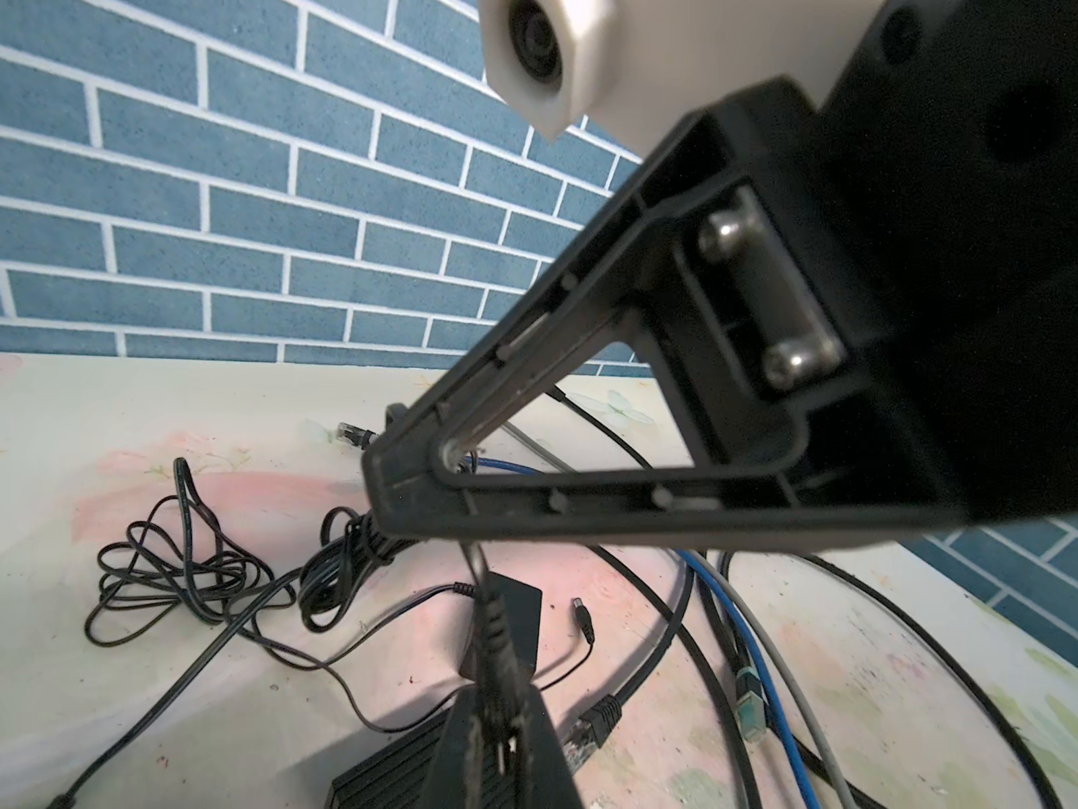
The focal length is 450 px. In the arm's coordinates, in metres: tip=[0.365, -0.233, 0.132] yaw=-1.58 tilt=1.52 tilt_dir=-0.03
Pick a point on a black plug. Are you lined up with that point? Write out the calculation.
Black plug: pixel (496, 651)
Spot straight below the gripper: (490, 706)
Offset right in the image: about -0.003 m
Offset up in the image: about 0.002 m
Image right, in the arm's axes = (cos(yaw), sin(yaw)) = (cos(-1.58), sin(-1.58)) = (-0.009, -1.000)
Image up, in the arm's axes = (-sin(yaw), cos(yaw)) = (1.000, -0.009)
Move = offset right * image right + offset up * image up = -0.003 * (-0.009, -1.000) + 0.002 * (1.000, -0.009) = (0.002, 0.003) m
New position = tip + move = (0.365, -0.233) + (0.002, 0.003) = (0.367, -0.230) m
Length of the move = sqrt(0.002^2 + 0.003^2) = 0.004 m
Lined up (within 0.02 m)? 0.004 < 0.02, so yes
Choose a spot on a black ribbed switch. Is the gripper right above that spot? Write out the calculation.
Black ribbed switch: pixel (389, 781)
Spot straight below the gripper: (490, 706)
Offset right in the image: about -0.007 m
Offset up in the image: about 0.030 m (as if seen from straight overhead; perspective puts the point's pixel below the landing spot)
Image right, in the arm's axes = (cos(yaw), sin(yaw)) = (cos(-1.58), sin(-1.58)) = (-0.009, -1.000)
Image up, in the arm's axes = (-sin(yaw), cos(yaw)) = (1.000, -0.009)
Move = offset right * image right + offset up * image up = -0.007 * (-0.009, -1.000) + 0.030 * (1.000, -0.009) = (0.030, 0.007) m
New position = tip + move = (0.365, -0.233) + (0.030, 0.007) = (0.395, -0.226) m
Length of the move = sqrt(0.030^2 + 0.007^2) = 0.031 m
Lined up (within 0.02 m)? 0.031 >= 0.02, so no
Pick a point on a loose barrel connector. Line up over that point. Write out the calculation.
Loose barrel connector: pixel (583, 621)
Spot straight below the gripper: (490, 706)
Offset right in the image: about 0.097 m
Offset up in the image: about 0.135 m
Image right, in the arm's axes = (cos(yaw), sin(yaw)) = (cos(-1.58), sin(-1.58)) = (-0.009, -1.000)
Image up, in the arm's axes = (-sin(yaw), cos(yaw)) = (1.000, -0.009)
Move = offset right * image right + offset up * image up = 0.097 * (-0.009, -1.000) + 0.135 * (1.000, -0.009) = (0.134, -0.098) m
New position = tip + move = (0.365, -0.233) + (0.134, -0.098) = (0.499, -0.331) m
Length of the move = sqrt(0.134^2 + (-0.098)^2) = 0.166 m
Lined up already (within 0.02 m)? 0.166 >= 0.02, so no
